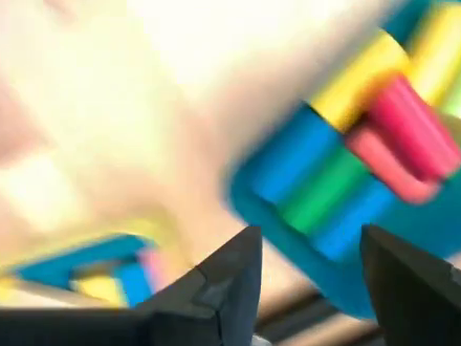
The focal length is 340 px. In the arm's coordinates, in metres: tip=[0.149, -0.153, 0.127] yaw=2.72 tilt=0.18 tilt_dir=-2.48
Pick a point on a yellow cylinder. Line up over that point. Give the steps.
Yellow cylinder: pixel (441, 42)
Going straight down, the gripper lands at: (279, 185)
Error right in the image ~ 0.096 m
Error up in the image ~ 0.085 m
Image right, in the arm's axes = (cos(yaw), sin(yaw)) = (cos(2.72), sin(2.72)) = (-0.912, 0.409)
Image up, in the arm's axes = (-sin(yaw), cos(yaw)) = (-0.409, -0.912)
Move = error right * image right + error up * image up = 0.096 * (-0.912, 0.409) + 0.085 * (-0.409, -0.912) = (-0.122, -0.038) m
New position = tip + move = (0.149, -0.153) + (-0.122, -0.038) = (0.027, -0.191) m
Distance to move = sqrt((-0.122)**2 + (-0.038)**2) = 0.128 m
Lined up to begin with (within 0.02 m)? 0.128 >= 0.02, so no
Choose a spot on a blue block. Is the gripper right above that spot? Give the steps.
Blue block: pixel (297, 148)
Going straight down, the gripper lands at: (279, 185)
Error right in the image ~ 0.011 m
Error up in the image ~ 0.022 m
Image right, in the arm's axes = (cos(yaw), sin(yaw)) = (cos(2.72), sin(2.72)) = (-0.912, 0.409)
Image up, in the arm's axes = (-sin(yaw), cos(yaw)) = (-0.409, -0.912)
Move = error right * image right + error up * image up = 0.011 * (-0.912, 0.409) + 0.022 * (-0.409, -0.912) = (-0.019, -0.016) m
New position = tip + move = (0.149, -0.153) + (-0.019, -0.016) = (0.130, -0.169) m
Distance to move = sqrt((-0.019)**2 + (-0.016)**2) = 0.025 m
Lined up (within 0.02 m)? 0.025 >= 0.02, so no
